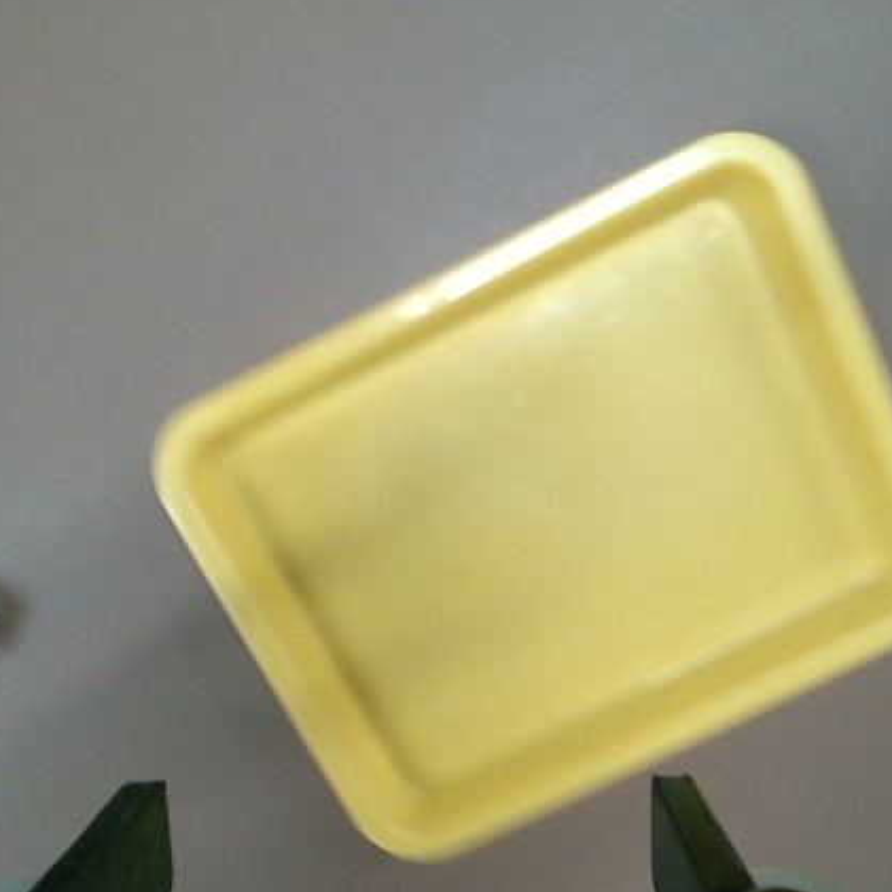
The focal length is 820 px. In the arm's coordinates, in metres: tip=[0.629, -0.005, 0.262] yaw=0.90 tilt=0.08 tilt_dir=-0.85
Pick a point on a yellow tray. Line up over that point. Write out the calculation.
Yellow tray: pixel (566, 494)
Where the gripper would land: (445, 511)
Gap right in the picture ≈ 0.062 m
Gap up in the picture ≈ 0.007 m
Picture right, in the arm's axes = (cos(yaw), sin(yaw)) = (cos(0.90), sin(0.90)) = (0.622, 0.783)
Picture up, in the arm's axes = (-sin(yaw), cos(yaw)) = (-0.783, 0.622)
Move = gap right × picture right + gap up × picture up = 0.062 × (0.622, 0.783) + 0.007 × (-0.783, 0.622) = (0.033, 0.053) m
Target = tip + move = (0.629, -0.005) + (0.033, 0.053) = (0.662, 0.048) m
Distance to move = √(0.033² + 0.053²) = 0.062 m
Already lined up (within 0.02 m)? 0.062 ≥ 0.02, so no
